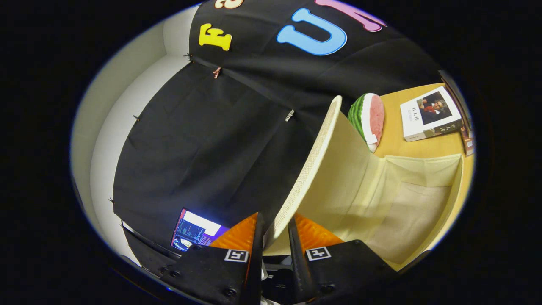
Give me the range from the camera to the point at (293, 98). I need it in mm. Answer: 972 mm.
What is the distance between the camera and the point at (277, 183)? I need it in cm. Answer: 100.4 cm.
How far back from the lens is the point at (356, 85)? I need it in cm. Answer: 58.3 cm.
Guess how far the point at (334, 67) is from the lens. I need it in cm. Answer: 55.0 cm.
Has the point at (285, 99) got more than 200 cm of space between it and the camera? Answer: No.
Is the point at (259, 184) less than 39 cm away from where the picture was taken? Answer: No.
